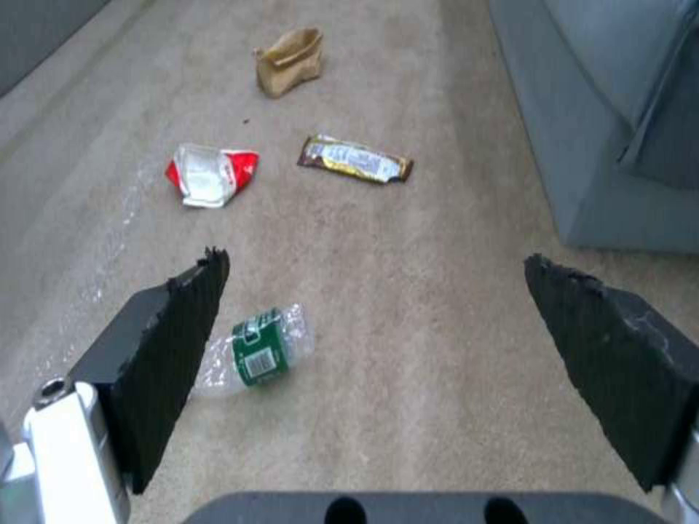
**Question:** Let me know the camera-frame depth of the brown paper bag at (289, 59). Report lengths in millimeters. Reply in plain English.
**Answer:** Along the camera's viewing axis, the brown paper bag at (289, 59) is 803 millimeters out.

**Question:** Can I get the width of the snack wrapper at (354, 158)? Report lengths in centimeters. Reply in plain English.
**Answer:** Edge to edge, the snack wrapper at (354, 158) spans 6.1 centimeters.

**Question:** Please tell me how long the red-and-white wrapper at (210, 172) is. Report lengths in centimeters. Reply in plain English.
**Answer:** At its longest, the red-and-white wrapper at (210, 172) measures roughly 14.5 centimeters.

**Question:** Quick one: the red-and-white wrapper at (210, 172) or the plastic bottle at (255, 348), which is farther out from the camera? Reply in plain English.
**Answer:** In this photo, of the plastic bottle at (255, 348) and the red-and-white wrapper at (210, 172), the more distant one is the red-and-white wrapper.

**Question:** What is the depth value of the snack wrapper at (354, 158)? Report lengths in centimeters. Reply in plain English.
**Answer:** Seen from the camera, the snack wrapper at (354, 158) lies at a depth of 64.5 centimeters.

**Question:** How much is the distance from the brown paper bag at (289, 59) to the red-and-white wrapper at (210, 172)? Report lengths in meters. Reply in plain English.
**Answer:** In the real scene, the brown paper bag at (289, 59) and the red-and-white wrapper at (210, 172) are separated by 0.313 meters, point to point.

